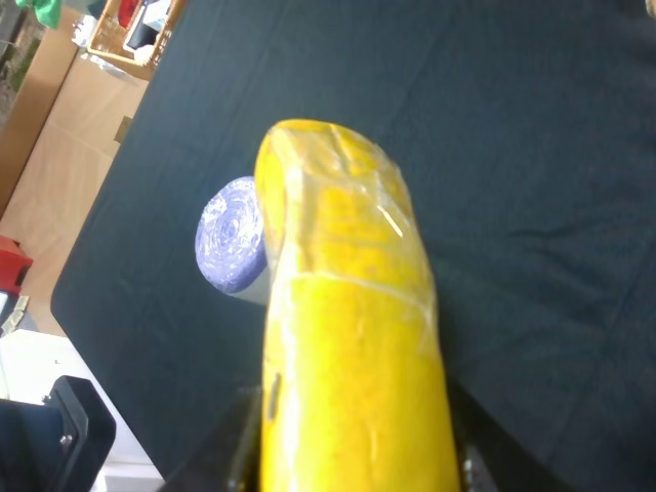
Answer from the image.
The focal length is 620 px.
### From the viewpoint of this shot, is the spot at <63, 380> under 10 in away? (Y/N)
N

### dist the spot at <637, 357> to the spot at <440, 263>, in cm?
They're about 12 cm apart.

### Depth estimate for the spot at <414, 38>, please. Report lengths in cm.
The depth is 45 cm.

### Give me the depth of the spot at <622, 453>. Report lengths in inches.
11 in, roughly.

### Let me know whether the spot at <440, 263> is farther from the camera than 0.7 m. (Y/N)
N

